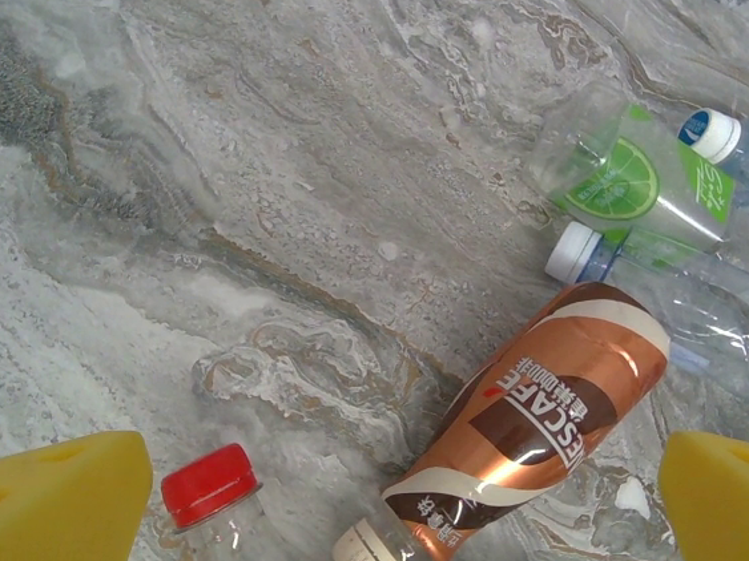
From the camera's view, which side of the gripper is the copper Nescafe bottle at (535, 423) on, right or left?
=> Right.
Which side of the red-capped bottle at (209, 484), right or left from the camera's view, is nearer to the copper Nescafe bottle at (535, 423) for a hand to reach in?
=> Right.
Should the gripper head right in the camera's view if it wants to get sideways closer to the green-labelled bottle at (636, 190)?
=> Yes.
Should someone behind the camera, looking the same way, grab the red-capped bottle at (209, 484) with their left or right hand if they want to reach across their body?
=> Right.
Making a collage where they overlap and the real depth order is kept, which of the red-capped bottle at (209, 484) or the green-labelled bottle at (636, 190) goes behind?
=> The green-labelled bottle.
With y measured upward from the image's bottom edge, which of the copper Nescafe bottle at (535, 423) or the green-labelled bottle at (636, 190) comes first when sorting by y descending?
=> The green-labelled bottle.
